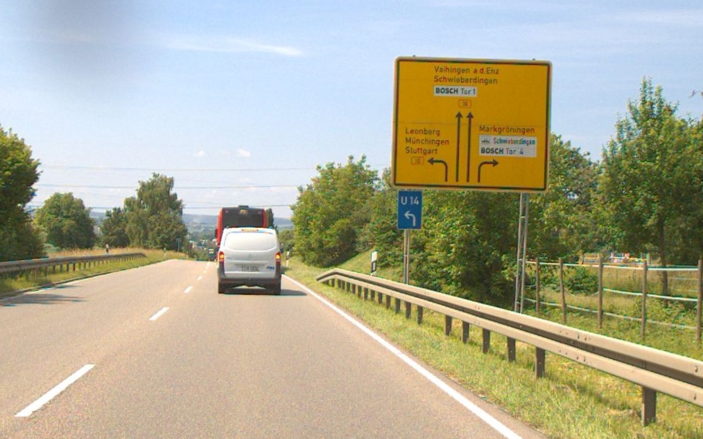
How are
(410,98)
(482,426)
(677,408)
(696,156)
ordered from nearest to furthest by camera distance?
1. (482,426)
2. (677,408)
3. (410,98)
4. (696,156)

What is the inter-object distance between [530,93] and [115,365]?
16.1 m

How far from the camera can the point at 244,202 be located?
56140 mm

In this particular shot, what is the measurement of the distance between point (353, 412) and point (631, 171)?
72.6 feet

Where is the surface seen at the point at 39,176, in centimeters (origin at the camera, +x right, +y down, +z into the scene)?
(-1390, -182, 4924)

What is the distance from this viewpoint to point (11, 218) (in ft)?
158

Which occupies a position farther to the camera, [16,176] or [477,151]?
[16,176]

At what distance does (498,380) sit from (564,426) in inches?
102

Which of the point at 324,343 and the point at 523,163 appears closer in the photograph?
the point at 324,343

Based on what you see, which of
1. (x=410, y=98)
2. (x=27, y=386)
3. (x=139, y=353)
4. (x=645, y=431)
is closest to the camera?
(x=645, y=431)

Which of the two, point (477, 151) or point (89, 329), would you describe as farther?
point (477, 151)

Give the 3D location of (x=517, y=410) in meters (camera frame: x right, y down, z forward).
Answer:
(1.49, 1.65, 10.16)

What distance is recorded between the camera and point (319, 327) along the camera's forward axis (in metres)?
19.7

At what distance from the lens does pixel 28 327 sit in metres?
19.0

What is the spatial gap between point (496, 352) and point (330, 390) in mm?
3974

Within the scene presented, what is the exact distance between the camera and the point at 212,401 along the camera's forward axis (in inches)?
415

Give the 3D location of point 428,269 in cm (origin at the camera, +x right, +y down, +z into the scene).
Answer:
(266, 165, 3919)

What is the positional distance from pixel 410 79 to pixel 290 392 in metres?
16.5

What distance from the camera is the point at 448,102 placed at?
27062mm

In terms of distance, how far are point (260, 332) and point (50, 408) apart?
344 inches

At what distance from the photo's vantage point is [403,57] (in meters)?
27.0

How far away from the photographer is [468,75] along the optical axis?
2714 cm

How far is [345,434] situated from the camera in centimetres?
891
